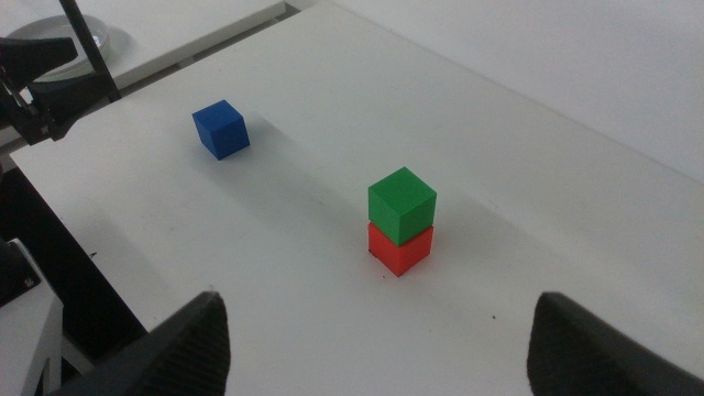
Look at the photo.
Question: I need the width of the blue cube near 221,129. Tell me briefly.
Answer: About 6.6 centimetres.

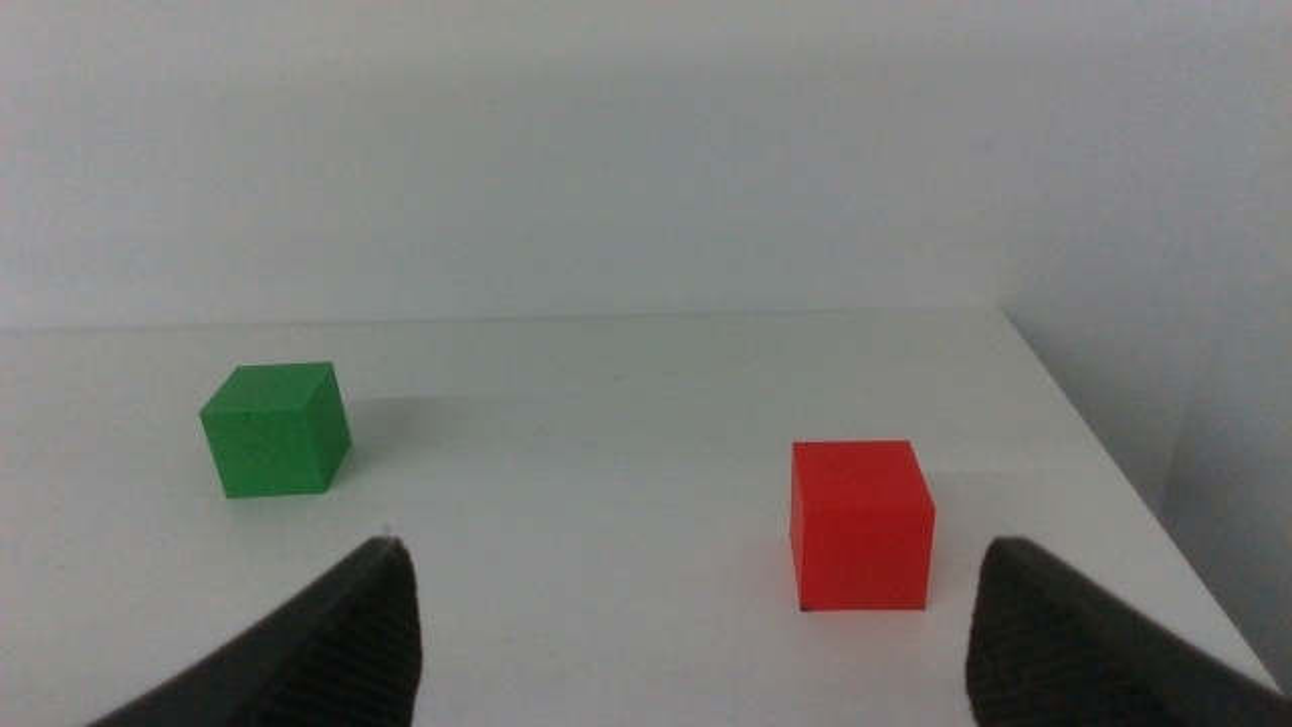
Question: I need the width of the green cube near 273,429. Tell me briefly.
Answer: About 6.8 centimetres.

